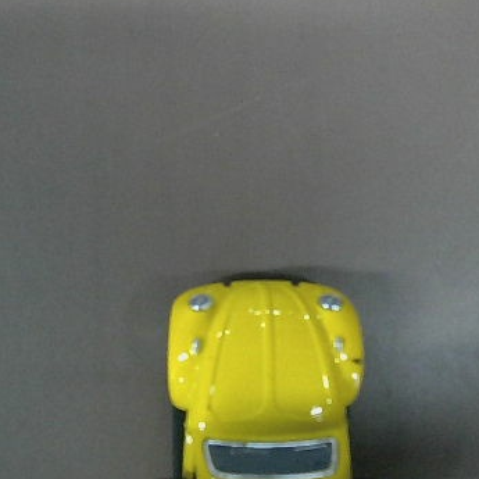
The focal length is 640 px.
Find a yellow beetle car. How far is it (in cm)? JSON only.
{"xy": [265, 353], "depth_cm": 14.4}
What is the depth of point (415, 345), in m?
0.18
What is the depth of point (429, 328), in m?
0.18
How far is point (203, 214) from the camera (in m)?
0.18
